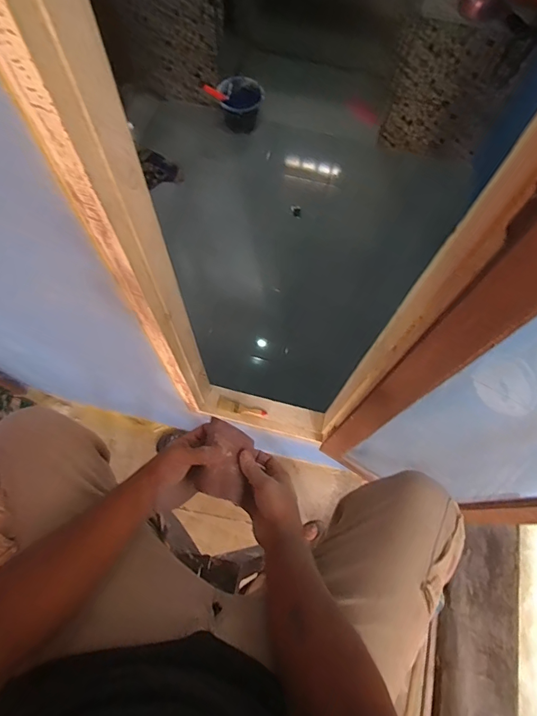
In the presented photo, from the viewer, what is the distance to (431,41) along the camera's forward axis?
2.077 metres

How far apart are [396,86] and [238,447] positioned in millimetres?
2442

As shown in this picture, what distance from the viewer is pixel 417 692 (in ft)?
5.651

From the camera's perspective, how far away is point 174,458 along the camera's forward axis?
581mm

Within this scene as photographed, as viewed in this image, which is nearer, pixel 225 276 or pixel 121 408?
pixel 121 408

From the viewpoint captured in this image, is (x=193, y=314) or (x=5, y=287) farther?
(x=193, y=314)

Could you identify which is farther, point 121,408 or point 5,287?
point 121,408

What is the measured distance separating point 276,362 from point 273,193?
100.6 centimetres

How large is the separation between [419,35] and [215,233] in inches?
56.40

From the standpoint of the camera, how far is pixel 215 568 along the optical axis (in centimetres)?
60.4

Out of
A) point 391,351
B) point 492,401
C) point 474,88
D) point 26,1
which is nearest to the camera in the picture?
point 26,1

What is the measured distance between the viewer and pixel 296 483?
1982mm

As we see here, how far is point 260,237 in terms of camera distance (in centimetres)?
255.2

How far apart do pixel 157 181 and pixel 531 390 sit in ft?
7.256

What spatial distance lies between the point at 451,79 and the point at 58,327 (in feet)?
7.488

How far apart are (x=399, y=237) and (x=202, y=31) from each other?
1540 mm

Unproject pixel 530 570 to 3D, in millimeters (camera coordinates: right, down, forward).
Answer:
(867, 703, 1403)

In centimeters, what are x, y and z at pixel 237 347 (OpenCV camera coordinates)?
(-19.0, -6.2, 260.9)

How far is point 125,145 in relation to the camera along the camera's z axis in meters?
0.544

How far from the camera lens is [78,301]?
59.60 inches

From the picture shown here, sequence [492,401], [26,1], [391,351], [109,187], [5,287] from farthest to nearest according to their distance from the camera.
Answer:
1. [492,401]
2. [5,287]
3. [391,351]
4. [109,187]
5. [26,1]

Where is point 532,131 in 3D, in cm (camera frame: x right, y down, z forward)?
(25.1, -21.5, 40.2)

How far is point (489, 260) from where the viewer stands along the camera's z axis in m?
0.445
